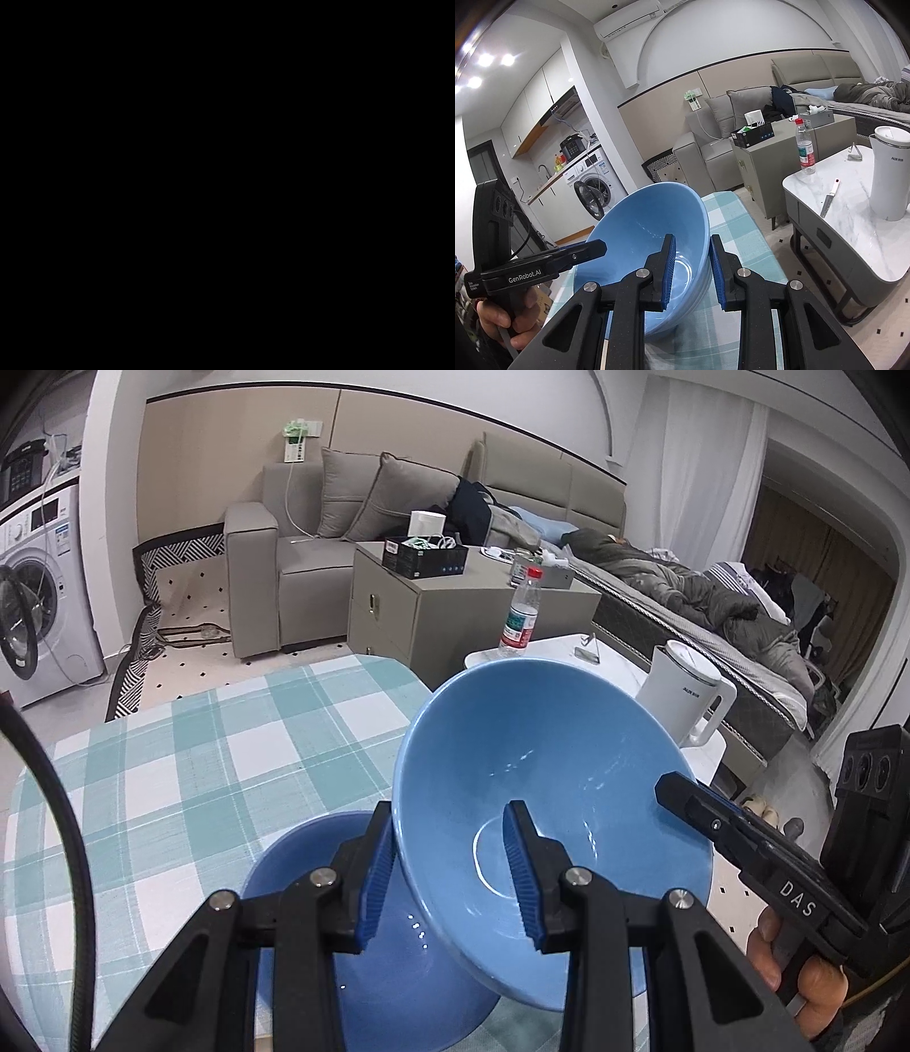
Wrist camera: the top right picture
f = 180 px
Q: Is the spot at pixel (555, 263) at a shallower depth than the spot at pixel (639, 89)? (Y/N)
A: Y.
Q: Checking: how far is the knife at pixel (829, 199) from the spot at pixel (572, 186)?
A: 2.11 m.
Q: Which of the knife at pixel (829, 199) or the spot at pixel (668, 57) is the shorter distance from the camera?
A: The knife at pixel (829, 199).
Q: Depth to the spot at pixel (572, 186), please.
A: 1.60 m.
